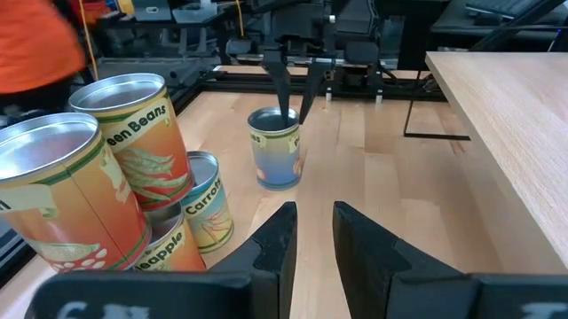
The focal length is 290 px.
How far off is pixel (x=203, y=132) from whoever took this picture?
roughly 21.3 in
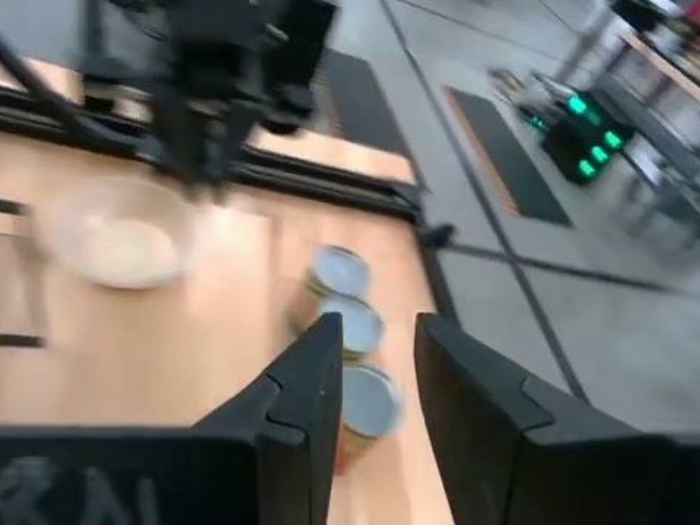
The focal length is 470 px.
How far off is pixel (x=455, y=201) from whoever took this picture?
roughly 106.6 in
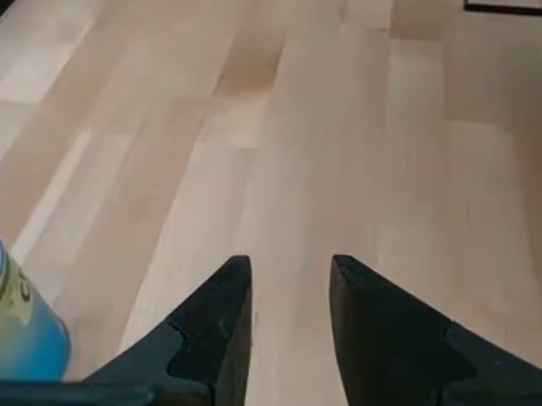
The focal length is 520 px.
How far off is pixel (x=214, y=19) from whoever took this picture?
roughly 19.2 in
